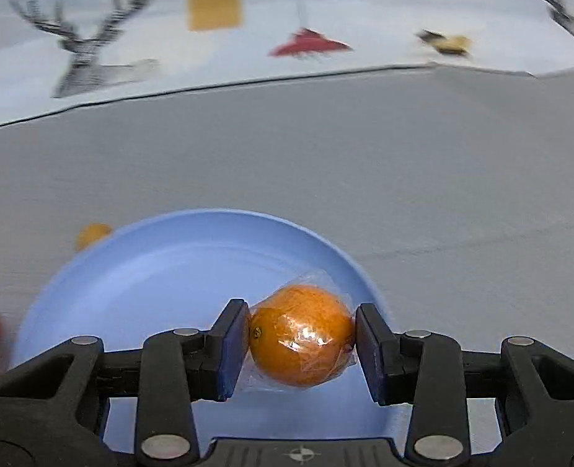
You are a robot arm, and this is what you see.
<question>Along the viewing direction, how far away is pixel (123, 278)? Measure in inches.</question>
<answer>It's 10.3 in away.</answer>
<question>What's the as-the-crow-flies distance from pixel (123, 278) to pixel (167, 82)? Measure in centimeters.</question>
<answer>23.3 cm or so.</answer>
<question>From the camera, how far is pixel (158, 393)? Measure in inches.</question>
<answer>I'd estimate 2.9 in.</answer>
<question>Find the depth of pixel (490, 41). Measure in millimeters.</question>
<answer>That's 434 mm.</answer>
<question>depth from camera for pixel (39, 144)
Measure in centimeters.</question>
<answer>Depth: 37.0 cm.</answer>
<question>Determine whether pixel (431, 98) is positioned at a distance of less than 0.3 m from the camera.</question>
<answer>no</answer>
